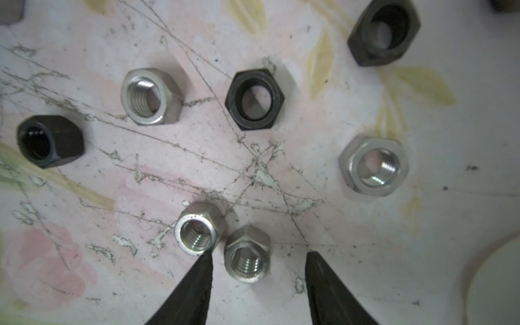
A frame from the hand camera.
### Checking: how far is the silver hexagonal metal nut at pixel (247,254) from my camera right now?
approx. 4.0 inches

